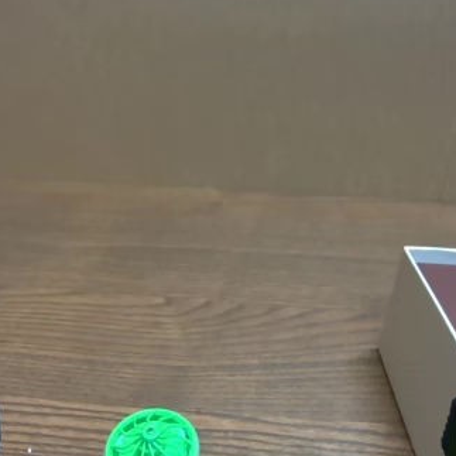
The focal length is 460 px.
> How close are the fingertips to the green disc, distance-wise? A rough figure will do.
around 169 mm
